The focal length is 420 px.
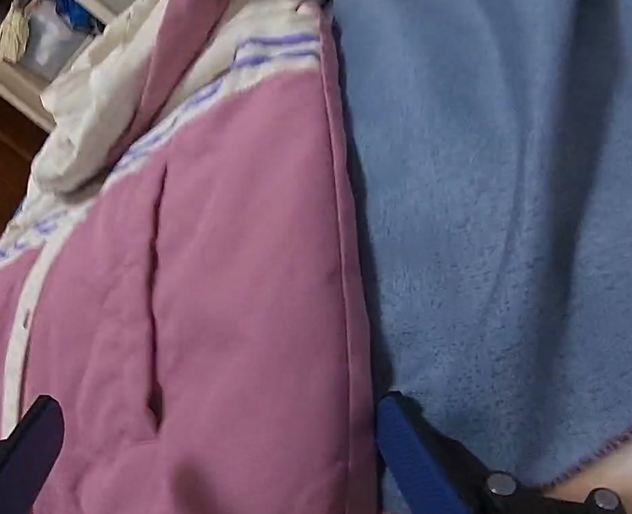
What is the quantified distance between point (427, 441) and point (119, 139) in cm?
31.7

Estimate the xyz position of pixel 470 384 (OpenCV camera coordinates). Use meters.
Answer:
(0.042, 0.032, 0.102)

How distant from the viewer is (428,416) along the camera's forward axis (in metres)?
0.108

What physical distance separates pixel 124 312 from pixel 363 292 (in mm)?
124

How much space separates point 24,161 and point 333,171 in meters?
2.574

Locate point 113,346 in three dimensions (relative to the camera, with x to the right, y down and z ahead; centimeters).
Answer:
(-10.0, 4.4, 18.8)

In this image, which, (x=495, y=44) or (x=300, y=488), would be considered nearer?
(x=300, y=488)

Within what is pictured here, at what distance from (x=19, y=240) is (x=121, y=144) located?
10.06 inches

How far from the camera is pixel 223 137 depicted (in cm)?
20.1

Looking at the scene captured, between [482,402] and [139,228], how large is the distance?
0.608 feet

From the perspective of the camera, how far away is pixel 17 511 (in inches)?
2.59

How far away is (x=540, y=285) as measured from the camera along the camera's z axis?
95 millimetres

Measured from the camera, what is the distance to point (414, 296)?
0.403 feet

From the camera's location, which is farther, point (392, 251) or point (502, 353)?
point (392, 251)

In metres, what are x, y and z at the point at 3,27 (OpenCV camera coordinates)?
(-1.121, -0.929, 1.099)

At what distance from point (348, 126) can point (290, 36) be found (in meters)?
0.090

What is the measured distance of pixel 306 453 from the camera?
112 millimetres

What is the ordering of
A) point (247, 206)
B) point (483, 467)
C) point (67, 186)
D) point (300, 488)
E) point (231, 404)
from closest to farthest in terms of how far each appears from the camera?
point (483, 467)
point (300, 488)
point (231, 404)
point (247, 206)
point (67, 186)

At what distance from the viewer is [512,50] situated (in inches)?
5.04

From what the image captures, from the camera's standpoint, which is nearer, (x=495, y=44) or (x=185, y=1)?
(x=495, y=44)

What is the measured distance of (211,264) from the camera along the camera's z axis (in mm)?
163

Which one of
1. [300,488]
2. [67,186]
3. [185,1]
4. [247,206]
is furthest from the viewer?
[67,186]

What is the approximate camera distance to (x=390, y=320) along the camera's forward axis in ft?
0.408
